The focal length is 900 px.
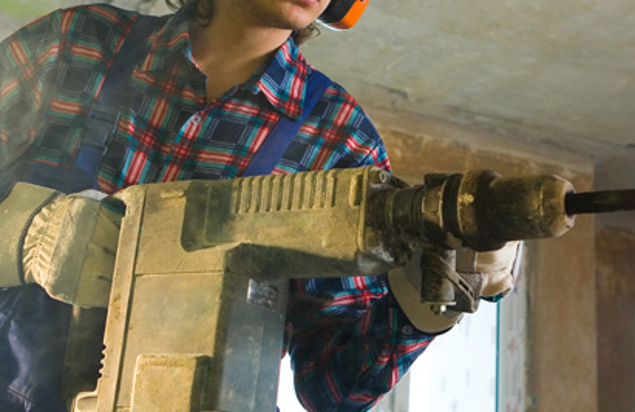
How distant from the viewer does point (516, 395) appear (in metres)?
4.34

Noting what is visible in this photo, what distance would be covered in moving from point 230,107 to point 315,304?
0.40m

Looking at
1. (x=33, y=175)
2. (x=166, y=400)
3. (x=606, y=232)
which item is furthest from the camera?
(x=606, y=232)

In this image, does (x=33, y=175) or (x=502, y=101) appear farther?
(x=502, y=101)

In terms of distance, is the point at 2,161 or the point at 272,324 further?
the point at 2,161

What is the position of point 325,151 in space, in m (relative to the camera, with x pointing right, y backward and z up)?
(0.02, -1.74, 0.11)

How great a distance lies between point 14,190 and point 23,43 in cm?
34

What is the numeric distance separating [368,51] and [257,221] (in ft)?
8.53

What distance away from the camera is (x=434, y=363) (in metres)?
4.37

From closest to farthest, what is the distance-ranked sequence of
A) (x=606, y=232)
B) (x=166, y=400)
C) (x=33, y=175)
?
(x=166, y=400) < (x=33, y=175) < (x=606, y=232)

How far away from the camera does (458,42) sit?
3646 millimetres

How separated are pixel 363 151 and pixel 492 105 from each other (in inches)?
103

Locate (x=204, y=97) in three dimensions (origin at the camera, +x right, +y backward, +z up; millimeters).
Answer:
(-210, -1704, 204)

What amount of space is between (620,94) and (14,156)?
3.15 metres

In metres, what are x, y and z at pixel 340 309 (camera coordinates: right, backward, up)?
(0.04, -1.68, -0.19)

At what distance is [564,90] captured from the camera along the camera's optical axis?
406 cm

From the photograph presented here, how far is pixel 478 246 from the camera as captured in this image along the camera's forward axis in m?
1.13

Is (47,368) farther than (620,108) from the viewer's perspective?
No

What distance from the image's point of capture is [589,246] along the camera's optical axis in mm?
4633

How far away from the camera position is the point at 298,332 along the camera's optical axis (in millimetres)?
1739

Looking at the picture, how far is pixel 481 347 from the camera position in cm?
444

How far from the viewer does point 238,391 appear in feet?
4.23

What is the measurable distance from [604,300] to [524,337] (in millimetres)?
1386
